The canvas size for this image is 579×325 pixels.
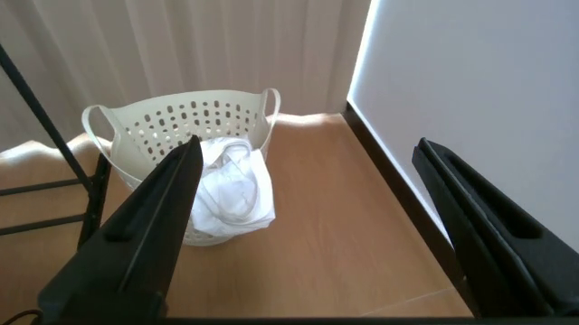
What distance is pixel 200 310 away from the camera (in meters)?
0.74

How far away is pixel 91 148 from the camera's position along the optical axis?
1119 millimetres

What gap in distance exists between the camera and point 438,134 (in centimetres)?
81.2

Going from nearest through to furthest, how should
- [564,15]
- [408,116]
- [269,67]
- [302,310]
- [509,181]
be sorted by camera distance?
[564,15] < [509,181] < [302,310] < [408,116] < [269,67]

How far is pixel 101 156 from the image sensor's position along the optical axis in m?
1.06

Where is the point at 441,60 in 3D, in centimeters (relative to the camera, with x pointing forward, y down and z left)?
(76.0, -26.8, -39.9)

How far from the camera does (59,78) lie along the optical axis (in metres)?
0.92

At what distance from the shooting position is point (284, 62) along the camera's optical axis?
1088 mm

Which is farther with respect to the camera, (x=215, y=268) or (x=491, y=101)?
(x=215, y=268)

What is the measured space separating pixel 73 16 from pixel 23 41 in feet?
0.56

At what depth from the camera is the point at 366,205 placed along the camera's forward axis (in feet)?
3.28

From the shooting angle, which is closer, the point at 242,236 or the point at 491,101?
the point at 491,101

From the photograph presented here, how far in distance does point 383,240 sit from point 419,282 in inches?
5.87

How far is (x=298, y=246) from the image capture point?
87.9cm

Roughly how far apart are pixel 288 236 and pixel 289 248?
43mm

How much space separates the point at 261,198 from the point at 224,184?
3.26 inches

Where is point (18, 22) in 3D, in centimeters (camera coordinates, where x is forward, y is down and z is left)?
(81.3, -39.9, 76.2)

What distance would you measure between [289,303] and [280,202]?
0.33m

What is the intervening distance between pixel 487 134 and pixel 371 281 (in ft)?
1.57

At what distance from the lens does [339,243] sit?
35.25 inches

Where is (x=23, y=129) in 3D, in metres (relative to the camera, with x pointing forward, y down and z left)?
(1.016, -0.120, 0.937)

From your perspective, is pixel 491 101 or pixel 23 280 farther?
pixel 23 280

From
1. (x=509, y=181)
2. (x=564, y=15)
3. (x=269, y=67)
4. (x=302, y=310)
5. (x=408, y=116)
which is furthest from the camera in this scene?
(x=269, y=67)
